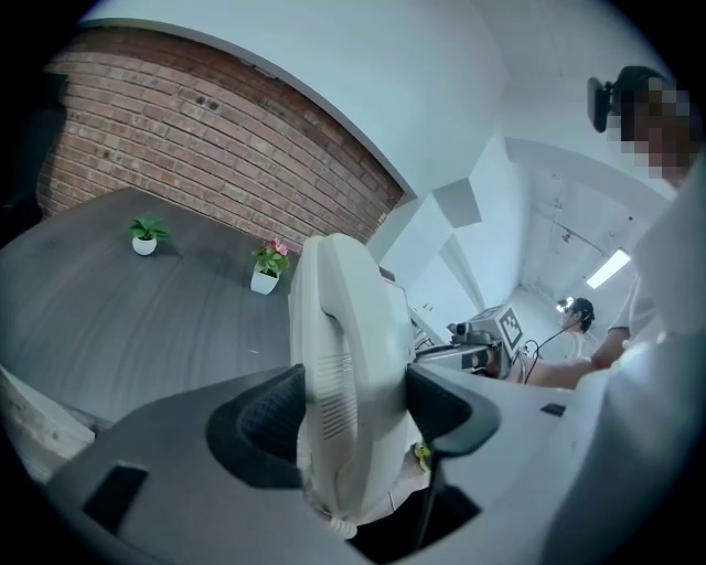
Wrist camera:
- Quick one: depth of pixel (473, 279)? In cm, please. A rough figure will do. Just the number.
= 186
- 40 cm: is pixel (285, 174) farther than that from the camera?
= yes
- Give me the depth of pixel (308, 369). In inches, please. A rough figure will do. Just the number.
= 3
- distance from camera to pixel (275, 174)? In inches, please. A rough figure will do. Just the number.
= 25
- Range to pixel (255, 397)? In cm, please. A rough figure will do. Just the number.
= 5
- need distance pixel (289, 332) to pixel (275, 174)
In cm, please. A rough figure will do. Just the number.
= 69
